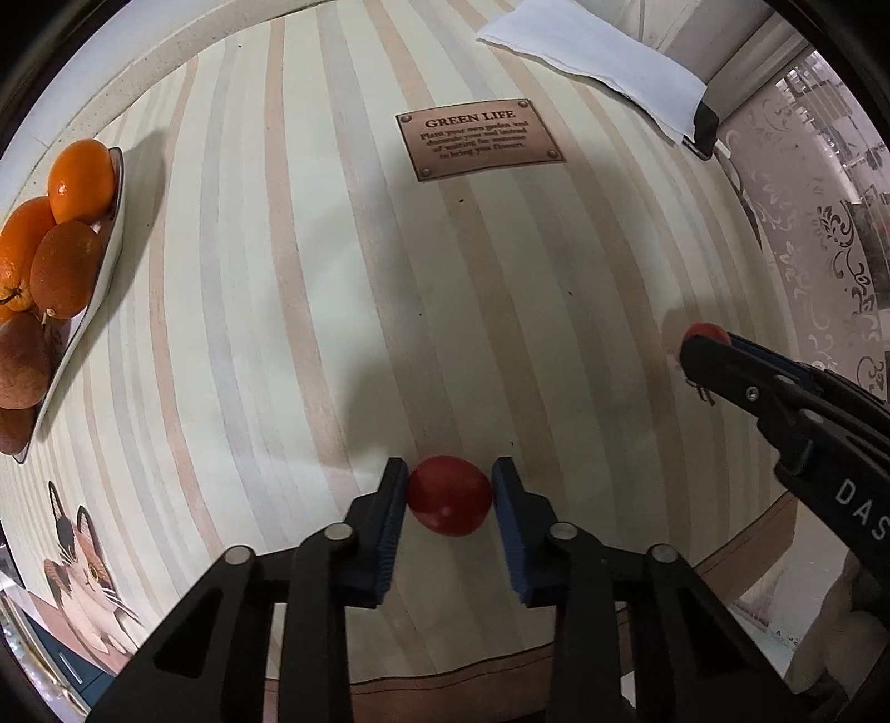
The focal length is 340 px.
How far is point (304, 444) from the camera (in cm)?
12.7
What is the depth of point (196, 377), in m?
0.126
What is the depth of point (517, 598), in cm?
12.8
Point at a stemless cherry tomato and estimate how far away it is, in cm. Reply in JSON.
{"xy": [449, 495], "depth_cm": 10.7}
